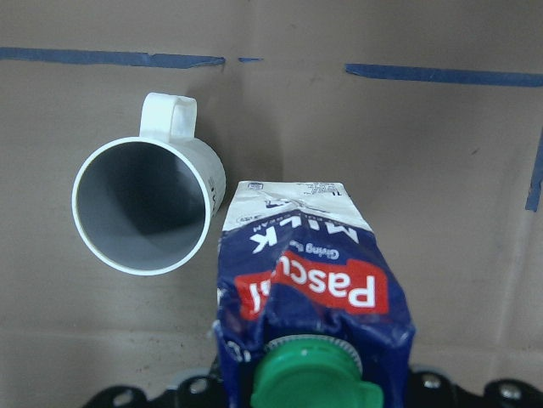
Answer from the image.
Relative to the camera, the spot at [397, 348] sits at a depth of 10.8 cm.
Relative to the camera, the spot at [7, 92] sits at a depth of 30.5 cm.
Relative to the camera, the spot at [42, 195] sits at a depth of 32.5 cm.
